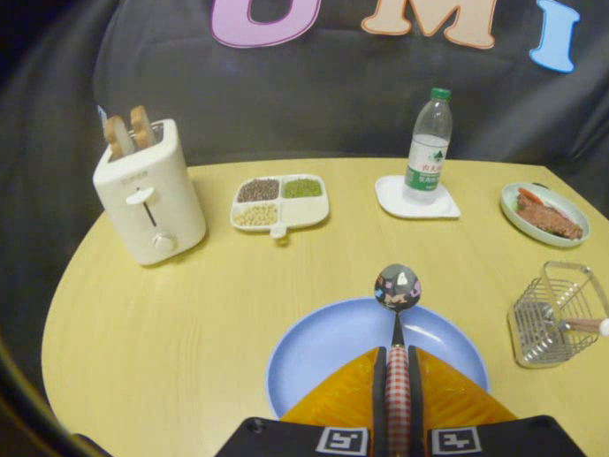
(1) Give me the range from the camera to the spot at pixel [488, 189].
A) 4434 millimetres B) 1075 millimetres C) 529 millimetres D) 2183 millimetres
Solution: C) 529 millimetres
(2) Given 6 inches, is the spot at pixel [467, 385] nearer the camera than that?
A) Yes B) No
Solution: A) Yes
